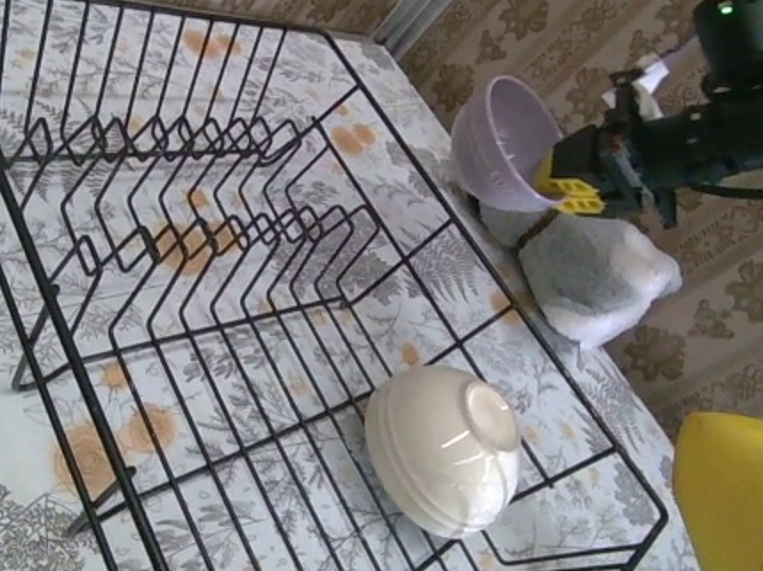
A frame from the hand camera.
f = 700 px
> If this photo were printed on thin paper and viewed from the back against a light, which side would the dish rack located at <217, 280> be on, right or left?
right
> Going by the picture, should the dish rack located at <217, 280> be shifted left or right to make it less off-centre?
right
